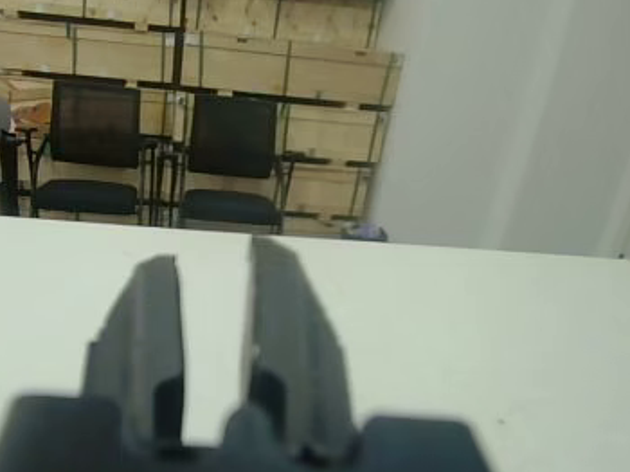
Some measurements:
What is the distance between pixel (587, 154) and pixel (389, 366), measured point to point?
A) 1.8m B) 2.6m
B

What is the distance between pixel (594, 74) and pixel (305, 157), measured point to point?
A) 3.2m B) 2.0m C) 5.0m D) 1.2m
D

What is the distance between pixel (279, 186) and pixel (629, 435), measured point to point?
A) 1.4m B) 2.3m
B

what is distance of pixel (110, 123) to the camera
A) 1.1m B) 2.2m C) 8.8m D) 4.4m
B

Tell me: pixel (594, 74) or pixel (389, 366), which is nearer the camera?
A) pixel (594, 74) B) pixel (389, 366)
B

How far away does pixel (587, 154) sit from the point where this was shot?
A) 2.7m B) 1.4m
A

